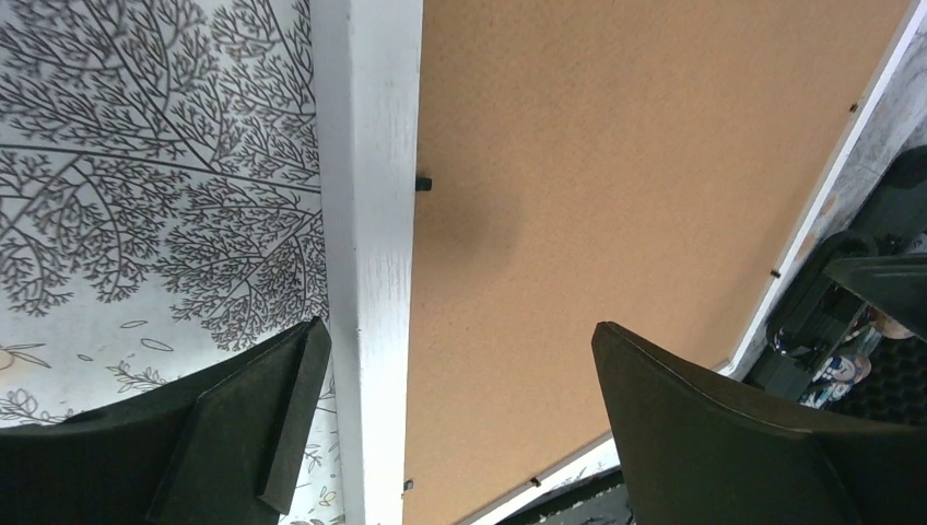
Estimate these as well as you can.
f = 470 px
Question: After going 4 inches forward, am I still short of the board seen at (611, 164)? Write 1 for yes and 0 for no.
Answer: 0

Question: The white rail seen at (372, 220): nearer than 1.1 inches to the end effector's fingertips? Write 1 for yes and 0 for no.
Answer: 0

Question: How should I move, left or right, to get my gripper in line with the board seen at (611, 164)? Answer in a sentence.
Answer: To bring the tool in line with the board seen at (611, 164), nudge it right.

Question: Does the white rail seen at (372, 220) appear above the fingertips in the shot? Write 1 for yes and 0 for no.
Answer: 1.

